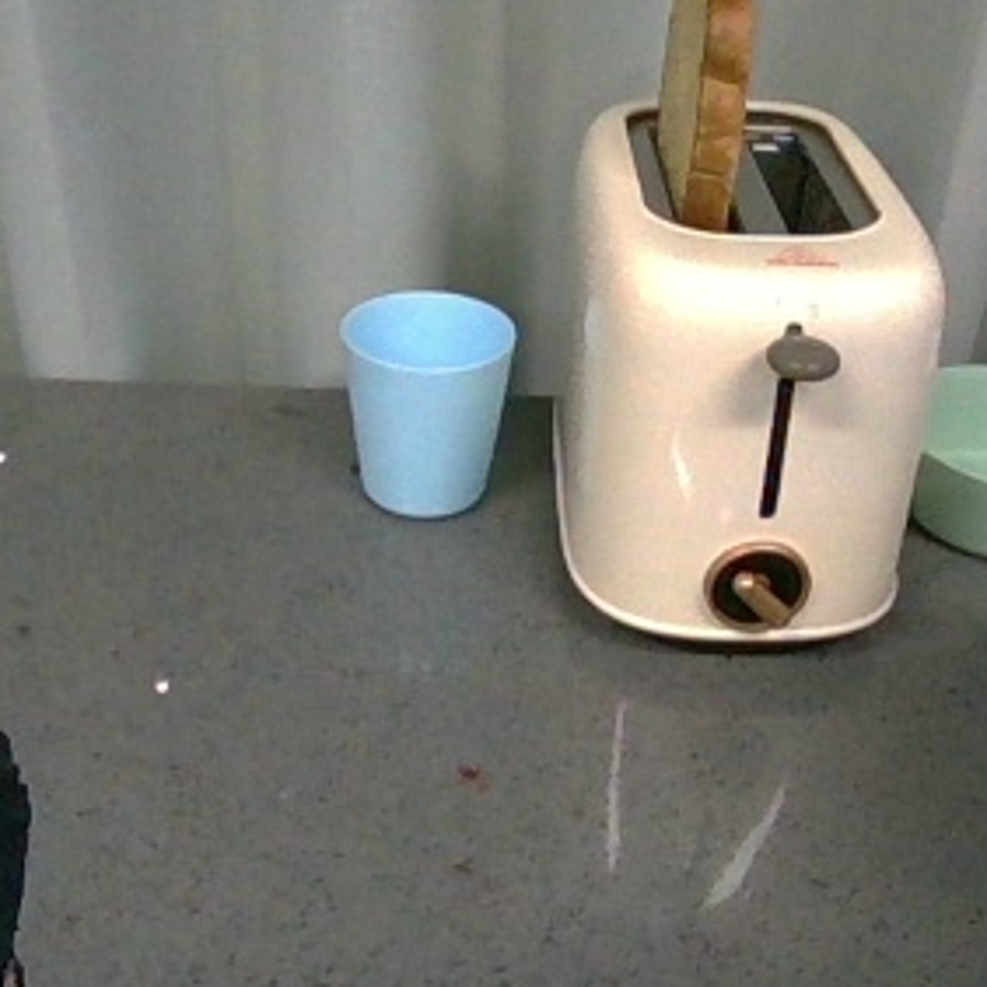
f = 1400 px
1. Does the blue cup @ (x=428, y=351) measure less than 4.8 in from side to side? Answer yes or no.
Yes.
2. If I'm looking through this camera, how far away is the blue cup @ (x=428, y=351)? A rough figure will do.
65 cm.
